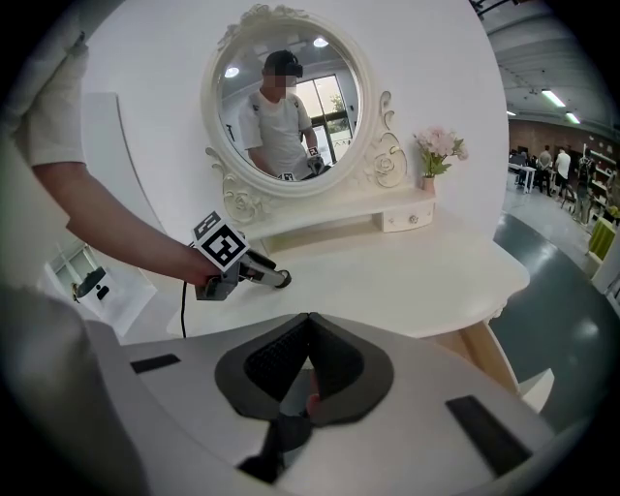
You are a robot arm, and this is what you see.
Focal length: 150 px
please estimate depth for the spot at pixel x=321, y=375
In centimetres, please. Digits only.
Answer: 8.5
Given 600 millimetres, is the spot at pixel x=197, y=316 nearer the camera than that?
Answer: yep
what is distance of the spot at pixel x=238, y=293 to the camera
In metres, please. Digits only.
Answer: 0.374
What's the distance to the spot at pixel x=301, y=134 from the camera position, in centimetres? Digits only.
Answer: 40.4
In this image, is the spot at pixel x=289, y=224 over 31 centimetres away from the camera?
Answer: yep
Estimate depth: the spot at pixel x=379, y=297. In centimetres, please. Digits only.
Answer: 25.7
